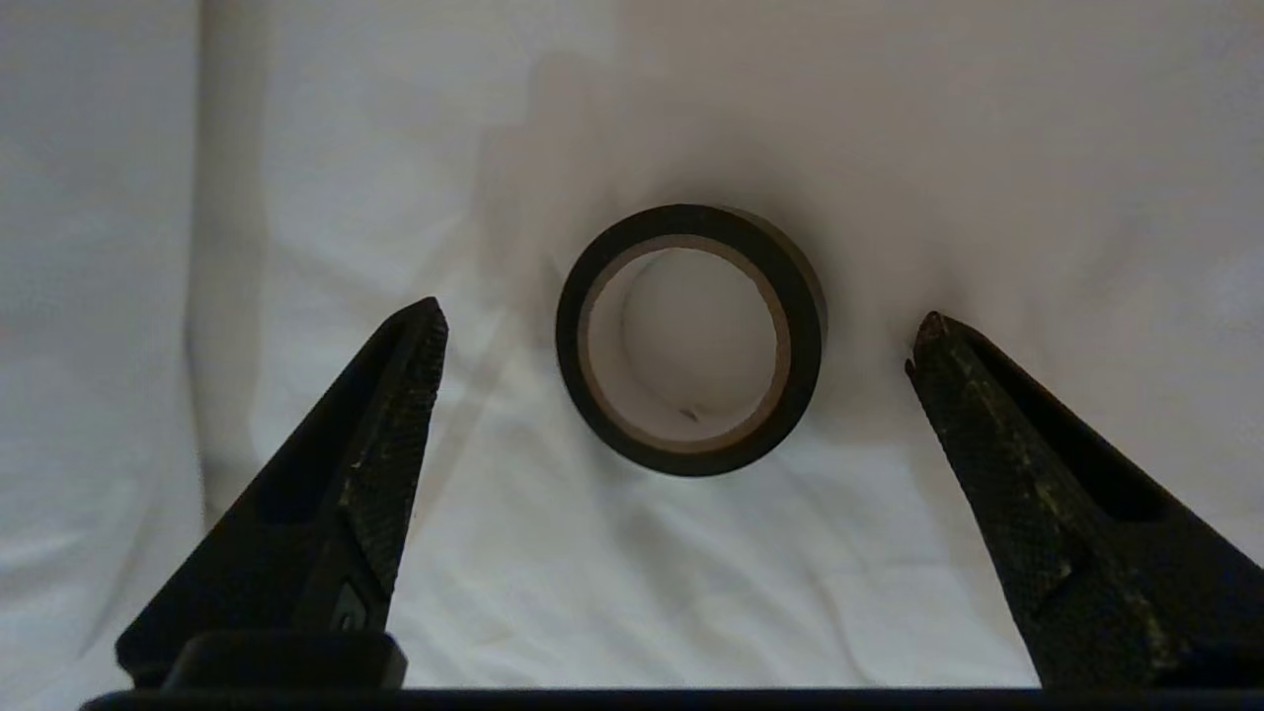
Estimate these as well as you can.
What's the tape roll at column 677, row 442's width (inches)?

2.2

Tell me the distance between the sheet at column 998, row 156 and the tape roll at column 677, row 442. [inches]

3.3

